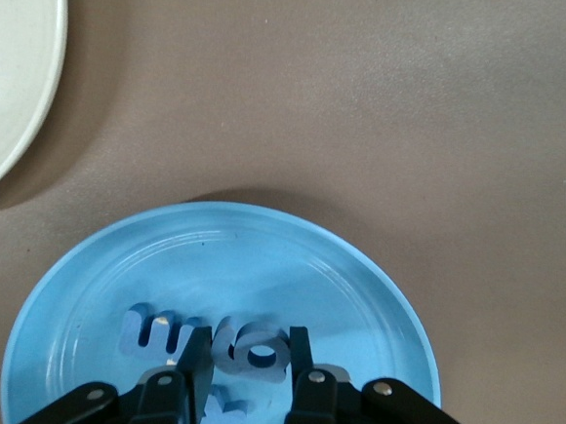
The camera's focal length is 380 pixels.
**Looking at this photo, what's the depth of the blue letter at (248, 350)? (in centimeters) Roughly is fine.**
The distance between the lens and the blue letter at (248, 350) is 15 cm.

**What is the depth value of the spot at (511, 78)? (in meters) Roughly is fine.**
From the lens, the spot at (511, 78) is about 0.17 m away.

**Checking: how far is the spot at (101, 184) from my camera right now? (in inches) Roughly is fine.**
In this image, the depth of the spot at (101, 184) is roughly 7 in.

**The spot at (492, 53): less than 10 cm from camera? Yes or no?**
No

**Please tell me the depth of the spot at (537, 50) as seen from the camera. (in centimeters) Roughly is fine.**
From the viewpoint of this photo, the spot at (537, 50) is 17 cm away.

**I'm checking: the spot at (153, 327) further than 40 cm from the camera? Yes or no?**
No

